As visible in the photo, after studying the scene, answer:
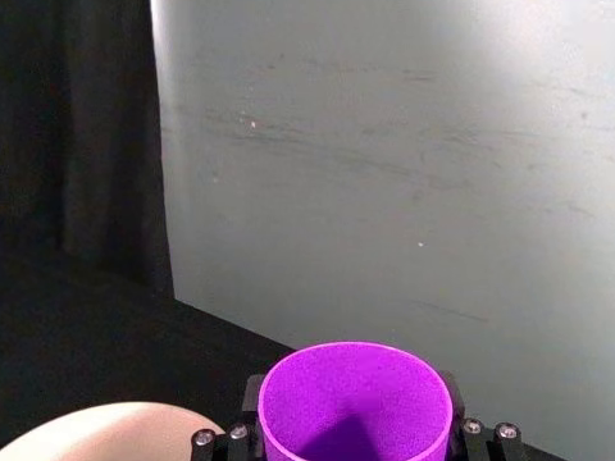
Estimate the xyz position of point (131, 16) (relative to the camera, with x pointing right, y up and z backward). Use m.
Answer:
(-0.308, 0.375, -0.865)

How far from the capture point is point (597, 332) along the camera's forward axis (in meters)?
0.65

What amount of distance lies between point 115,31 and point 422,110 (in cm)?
55.2

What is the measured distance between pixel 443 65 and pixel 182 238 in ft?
2.07

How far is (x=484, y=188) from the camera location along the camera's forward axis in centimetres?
68.5

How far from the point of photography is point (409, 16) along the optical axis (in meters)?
0.69

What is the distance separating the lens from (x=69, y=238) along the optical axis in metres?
0.95

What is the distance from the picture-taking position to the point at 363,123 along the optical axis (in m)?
0.76

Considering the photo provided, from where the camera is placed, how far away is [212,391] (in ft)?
1.51

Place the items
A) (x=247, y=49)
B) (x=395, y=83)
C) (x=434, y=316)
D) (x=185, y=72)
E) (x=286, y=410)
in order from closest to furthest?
(x=286, y=410) → (x=395, y=83) → (x=434, y=316) → (x=247, y=49) → (x=185, y=72)

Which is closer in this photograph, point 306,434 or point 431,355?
point 306,434

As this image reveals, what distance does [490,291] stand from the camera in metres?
0.72

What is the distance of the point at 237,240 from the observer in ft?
3.16

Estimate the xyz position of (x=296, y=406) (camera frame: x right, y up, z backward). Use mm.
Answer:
(-3, -55, -162)

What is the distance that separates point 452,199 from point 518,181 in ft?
0.30

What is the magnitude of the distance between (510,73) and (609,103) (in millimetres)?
121

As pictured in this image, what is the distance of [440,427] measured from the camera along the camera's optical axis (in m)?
0.15

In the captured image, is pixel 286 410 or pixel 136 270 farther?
pixel 136 270

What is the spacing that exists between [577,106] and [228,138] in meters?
0.57

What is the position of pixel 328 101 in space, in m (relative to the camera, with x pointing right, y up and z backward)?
(0.033, 0.204, -0.788)

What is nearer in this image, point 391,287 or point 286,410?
point 286,410

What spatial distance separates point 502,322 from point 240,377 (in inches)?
16.34

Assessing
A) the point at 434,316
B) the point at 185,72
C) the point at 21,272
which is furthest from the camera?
the point at 185,72
